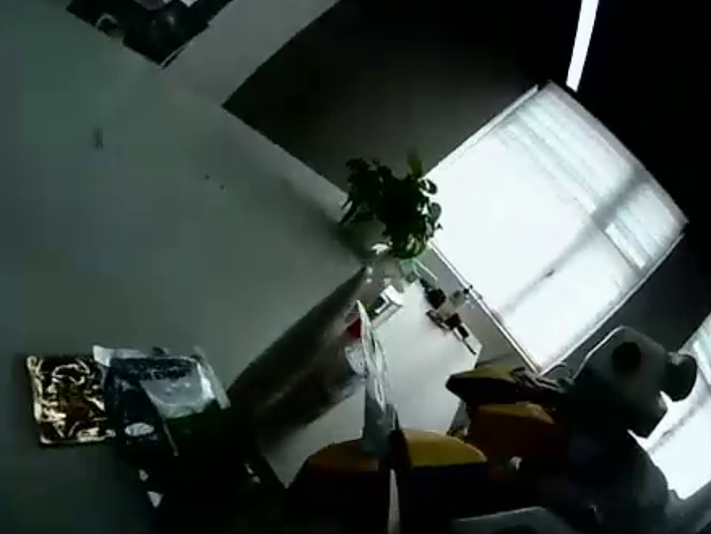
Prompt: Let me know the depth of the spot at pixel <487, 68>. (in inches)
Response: 95.3 inches

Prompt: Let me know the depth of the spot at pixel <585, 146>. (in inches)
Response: 85.2 inches

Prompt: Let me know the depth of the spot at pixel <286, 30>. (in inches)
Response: 93.4 inches

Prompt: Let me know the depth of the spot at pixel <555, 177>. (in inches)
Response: 89.4 inches

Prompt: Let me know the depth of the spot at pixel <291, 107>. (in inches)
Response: 115.7 inches

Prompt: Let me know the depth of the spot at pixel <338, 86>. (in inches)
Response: 110.8 inches

